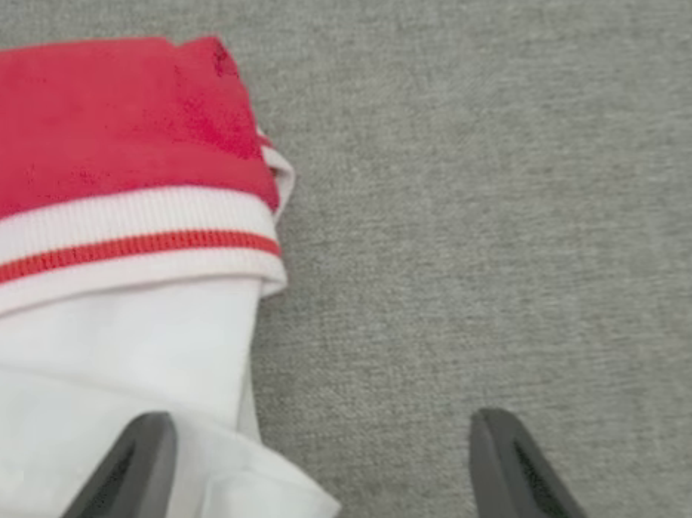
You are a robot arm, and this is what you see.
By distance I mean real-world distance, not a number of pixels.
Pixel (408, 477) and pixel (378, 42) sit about 0.09 m from each other.
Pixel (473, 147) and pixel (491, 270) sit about 0.03 m from each other.
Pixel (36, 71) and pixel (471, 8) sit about 0.09 m from each other.
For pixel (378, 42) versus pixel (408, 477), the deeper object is pixel (378, 42).
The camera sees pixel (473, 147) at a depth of 0.16 m.
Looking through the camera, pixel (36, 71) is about 0.13 m away.
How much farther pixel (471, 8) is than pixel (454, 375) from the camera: 0.03 m.
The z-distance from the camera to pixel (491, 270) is 0.15 m.
